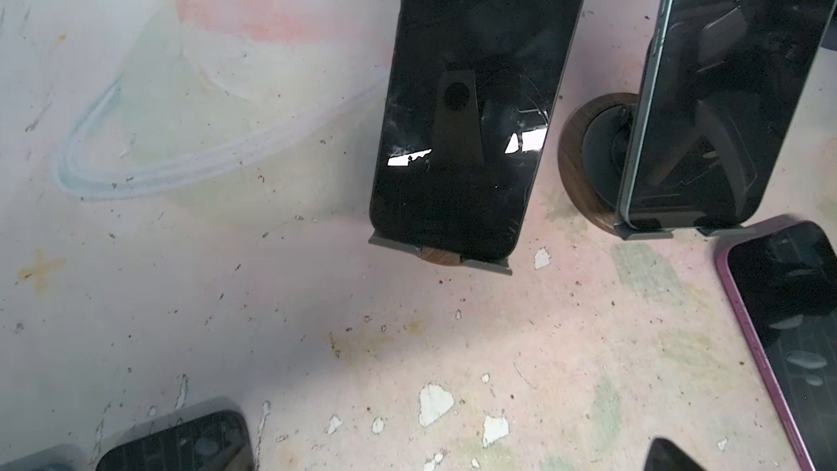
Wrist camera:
The flat phone at pixel (820,363) lies to the gripper's right.
The propped phone at pixel (484,50) lies to the gripper's right.
Counting only the direction the gripper points, the propped phone at pixel (484,50) is ahead of the jaw tips by 4.6 in.
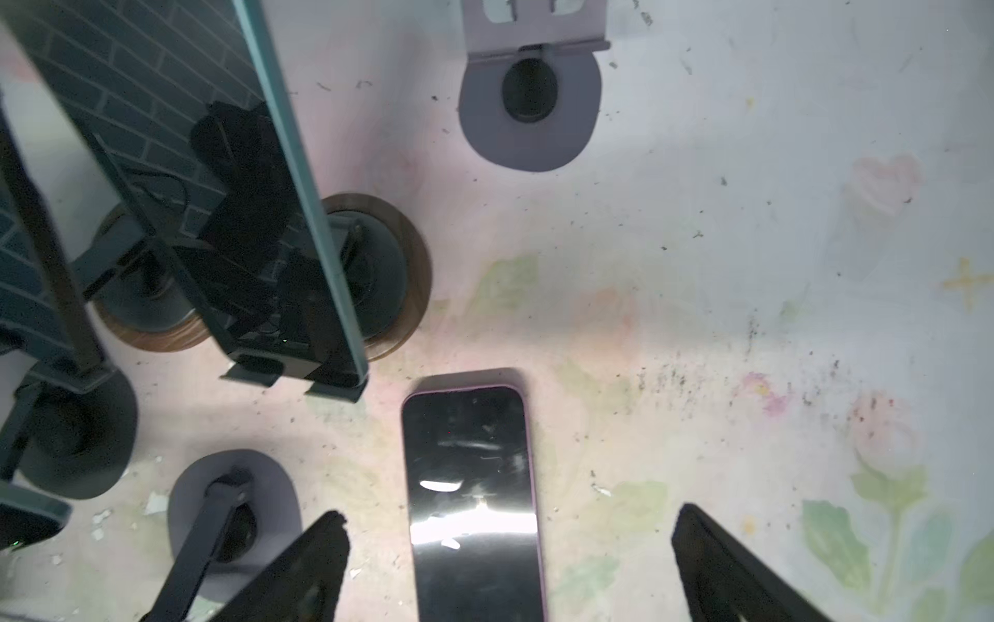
The purple-edged phone at pixel (472,485) lies to the gripper's left.
Counting only the direction the gripper points, the purple-edged phone at pixel (472,485) is ahead of the jaw tips by 3.0 in.
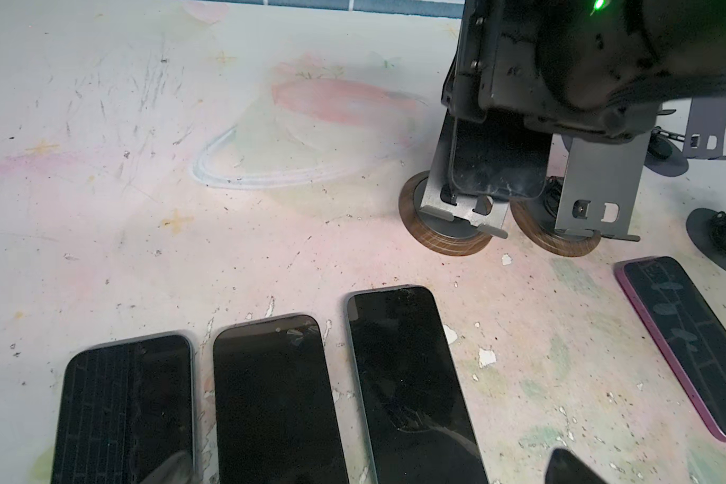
The phone at pixel (498,166) lies to the gripper's right.
Counting only the direction the gripper points, the phone at pixel (498,166) is ahead of the jaw tips by 6.8 in.
